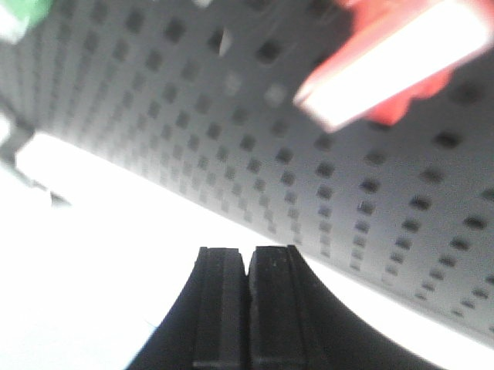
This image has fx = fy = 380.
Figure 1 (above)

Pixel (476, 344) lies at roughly 194 mm from the camera.
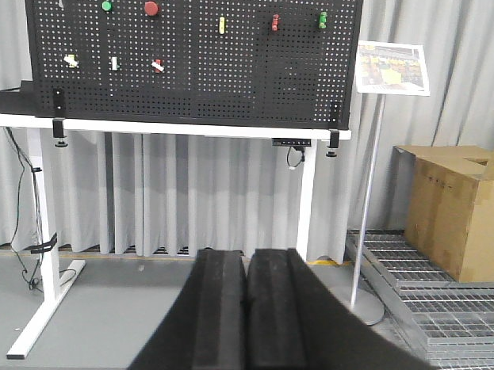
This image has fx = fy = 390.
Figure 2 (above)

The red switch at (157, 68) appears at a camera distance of 1187 mm.
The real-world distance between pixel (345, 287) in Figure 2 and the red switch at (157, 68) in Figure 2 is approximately 1354 mm.
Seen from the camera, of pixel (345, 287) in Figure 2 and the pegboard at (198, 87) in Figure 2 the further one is pixel (345, 287) in Figure 2.
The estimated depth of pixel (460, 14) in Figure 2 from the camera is 1984 mm.
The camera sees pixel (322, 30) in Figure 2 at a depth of 1198 mm.
